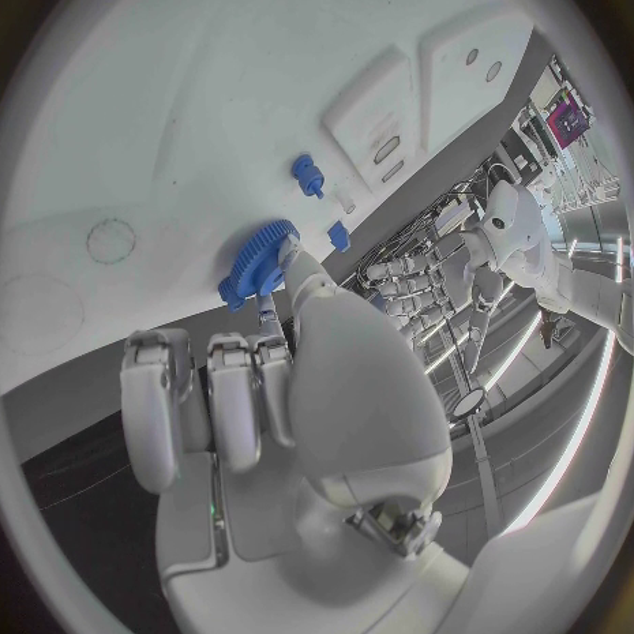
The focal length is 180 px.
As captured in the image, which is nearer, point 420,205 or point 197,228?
point 197,228

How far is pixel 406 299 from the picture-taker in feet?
0.729

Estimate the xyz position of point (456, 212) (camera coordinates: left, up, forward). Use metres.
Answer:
(-0.593, 0.355, 0.600)

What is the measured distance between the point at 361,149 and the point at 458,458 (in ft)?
11.715

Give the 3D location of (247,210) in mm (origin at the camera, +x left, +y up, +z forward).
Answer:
(41, 51, 97)

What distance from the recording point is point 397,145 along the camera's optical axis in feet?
0.350

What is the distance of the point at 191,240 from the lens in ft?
0.276

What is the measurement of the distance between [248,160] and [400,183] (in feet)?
0.625

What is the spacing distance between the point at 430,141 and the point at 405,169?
0.035m

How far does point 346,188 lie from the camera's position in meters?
0.142

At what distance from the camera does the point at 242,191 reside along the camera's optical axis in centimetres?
8.3

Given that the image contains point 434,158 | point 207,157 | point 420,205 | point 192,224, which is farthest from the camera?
point 420,205

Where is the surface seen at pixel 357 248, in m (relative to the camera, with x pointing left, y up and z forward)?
(-0.087, 0.115, 0.372)

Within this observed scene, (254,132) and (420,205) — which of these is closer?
(254,132)

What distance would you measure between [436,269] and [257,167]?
0.807ft

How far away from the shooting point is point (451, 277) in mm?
214

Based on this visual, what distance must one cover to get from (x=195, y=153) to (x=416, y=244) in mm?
633

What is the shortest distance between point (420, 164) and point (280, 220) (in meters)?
0.180

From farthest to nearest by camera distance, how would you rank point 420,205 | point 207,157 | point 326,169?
point 420,205, point 326,169, point 207,157

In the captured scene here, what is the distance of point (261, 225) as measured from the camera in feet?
0.384

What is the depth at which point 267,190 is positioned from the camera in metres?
0.094

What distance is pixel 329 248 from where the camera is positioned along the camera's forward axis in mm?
246

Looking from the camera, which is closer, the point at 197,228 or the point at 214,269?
the point at 197,228
